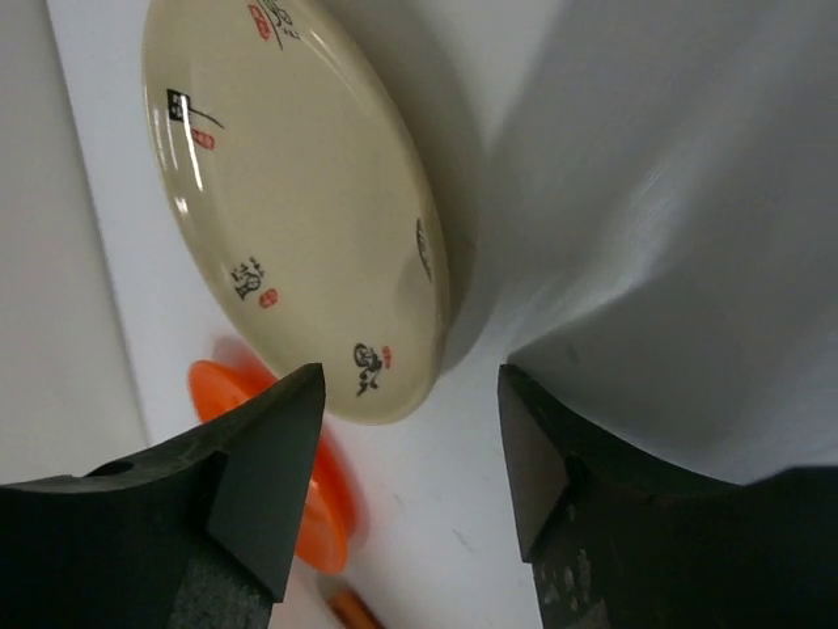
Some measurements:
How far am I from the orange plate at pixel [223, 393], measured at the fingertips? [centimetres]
About 19.7 centimetres straight-line.
